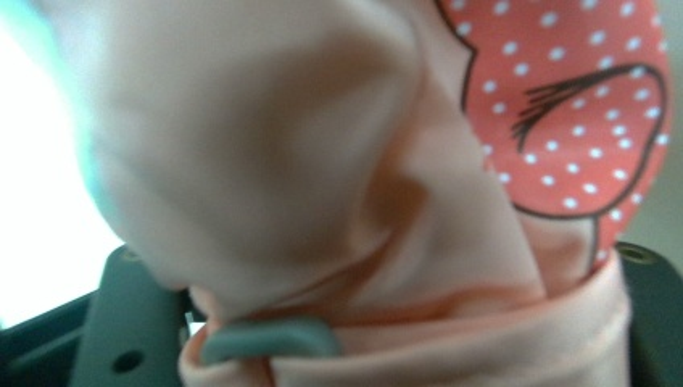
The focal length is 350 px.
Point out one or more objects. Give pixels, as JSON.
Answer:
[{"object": "pink cloth", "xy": [306, 162]}]

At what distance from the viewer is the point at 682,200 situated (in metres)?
0.136
